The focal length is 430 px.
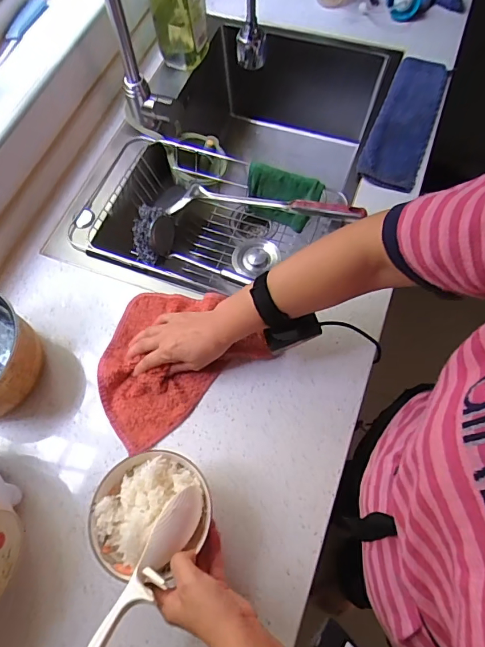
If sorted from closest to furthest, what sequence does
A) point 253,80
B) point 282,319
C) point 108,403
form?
1. point 282,319
2. point 108,403
3. point 253,80

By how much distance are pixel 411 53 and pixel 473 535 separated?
36.15 inches

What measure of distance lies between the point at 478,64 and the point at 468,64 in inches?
1.96

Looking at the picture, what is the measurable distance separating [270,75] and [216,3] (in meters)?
0.218

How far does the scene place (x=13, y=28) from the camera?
0.749 m

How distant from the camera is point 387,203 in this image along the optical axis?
2.382 feet

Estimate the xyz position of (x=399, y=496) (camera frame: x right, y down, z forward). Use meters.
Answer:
(0.134, 0.147, 0.370)

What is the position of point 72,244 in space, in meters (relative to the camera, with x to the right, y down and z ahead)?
(-0.277, -0.129, 0.709)

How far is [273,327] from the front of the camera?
516 millimetres

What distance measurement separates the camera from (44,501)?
54.5 cm

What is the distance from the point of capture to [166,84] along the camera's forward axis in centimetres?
84.0

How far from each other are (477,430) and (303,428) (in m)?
0.306

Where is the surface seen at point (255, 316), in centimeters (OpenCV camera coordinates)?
(1.5, -0.8, 50.7)

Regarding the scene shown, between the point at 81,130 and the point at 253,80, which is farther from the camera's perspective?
the point at 253,80

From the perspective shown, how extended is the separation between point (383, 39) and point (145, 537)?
1036mm

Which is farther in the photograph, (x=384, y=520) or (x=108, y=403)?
(x=108, y=403)

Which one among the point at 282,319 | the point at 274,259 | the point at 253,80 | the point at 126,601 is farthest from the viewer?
the point at 253,80

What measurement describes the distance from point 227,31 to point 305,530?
1044 millimetres

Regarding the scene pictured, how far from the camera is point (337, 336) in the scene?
620mm

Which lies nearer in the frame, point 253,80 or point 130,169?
point 130,169

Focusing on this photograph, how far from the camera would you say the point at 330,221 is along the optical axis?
68.8 centimetres

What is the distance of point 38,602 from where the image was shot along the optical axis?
1.691ft

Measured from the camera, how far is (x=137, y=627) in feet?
1.617
